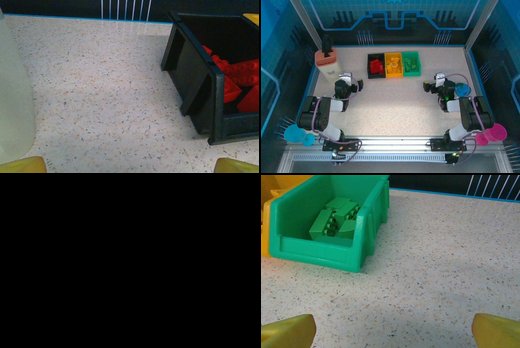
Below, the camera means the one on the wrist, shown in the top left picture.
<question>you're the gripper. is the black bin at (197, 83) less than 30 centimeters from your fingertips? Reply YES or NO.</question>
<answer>YES</answer>
